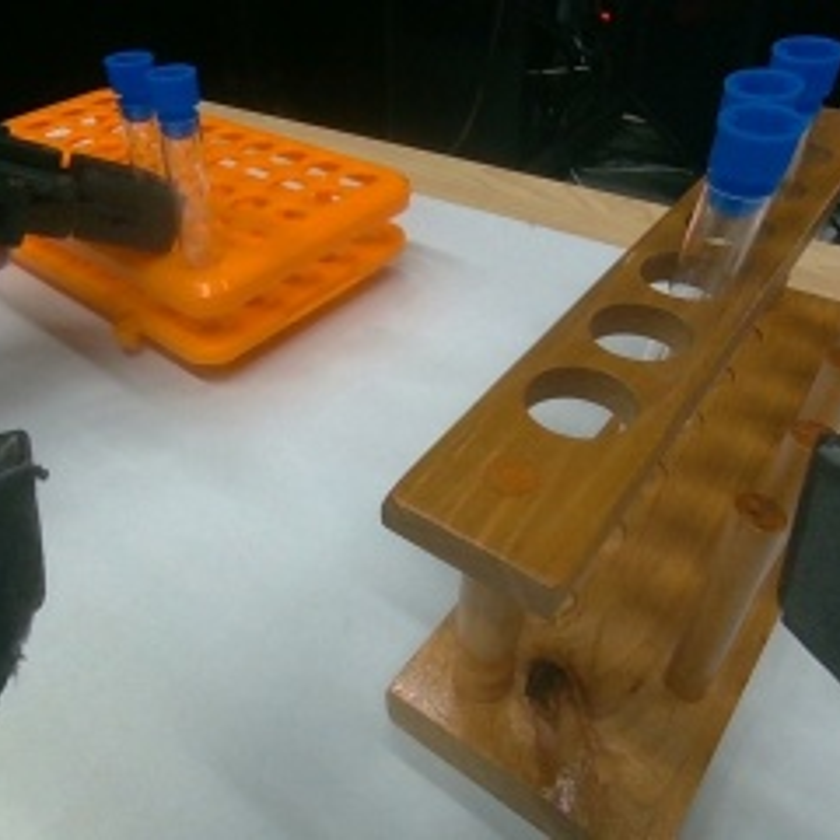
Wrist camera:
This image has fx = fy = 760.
Before the grasp: does the blue cap at (757, 134) fit within a 1 in grip aperture? (yes/no) yes
What's the depth to the orange rack? around 12.8 in
Kindly provide the distance between the orange rack at (302, 201) and the blue-capped tube at (176, 78). around 3.7 in
